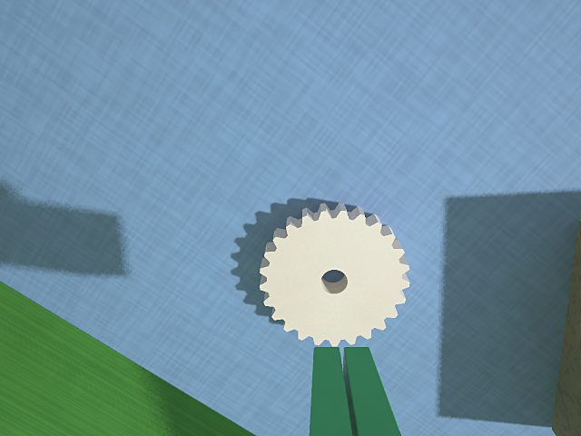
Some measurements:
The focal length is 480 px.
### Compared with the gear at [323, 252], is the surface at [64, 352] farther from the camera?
yep

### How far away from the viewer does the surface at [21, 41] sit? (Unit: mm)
145

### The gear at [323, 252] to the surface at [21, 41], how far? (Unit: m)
0.113

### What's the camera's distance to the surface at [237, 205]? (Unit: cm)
15.9

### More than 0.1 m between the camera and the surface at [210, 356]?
yep

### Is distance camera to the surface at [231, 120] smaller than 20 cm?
yep

